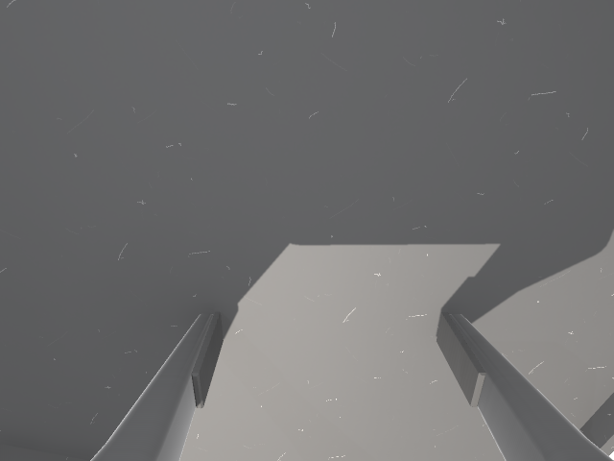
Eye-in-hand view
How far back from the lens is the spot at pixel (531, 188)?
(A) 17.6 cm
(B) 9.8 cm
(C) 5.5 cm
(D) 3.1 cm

(B)

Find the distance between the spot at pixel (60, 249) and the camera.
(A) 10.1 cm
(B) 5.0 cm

(A)

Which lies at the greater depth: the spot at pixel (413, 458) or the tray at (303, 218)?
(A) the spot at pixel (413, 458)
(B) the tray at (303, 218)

(A)

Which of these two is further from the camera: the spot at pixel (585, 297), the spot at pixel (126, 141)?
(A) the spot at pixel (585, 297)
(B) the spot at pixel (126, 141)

(A)

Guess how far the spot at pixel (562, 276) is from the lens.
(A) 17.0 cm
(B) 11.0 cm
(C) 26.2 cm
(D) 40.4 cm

(B)

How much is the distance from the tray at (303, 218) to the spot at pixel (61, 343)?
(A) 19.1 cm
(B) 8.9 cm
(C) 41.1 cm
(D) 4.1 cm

(B)

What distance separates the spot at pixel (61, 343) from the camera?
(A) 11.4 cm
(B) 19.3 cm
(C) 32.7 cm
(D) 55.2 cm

(A)

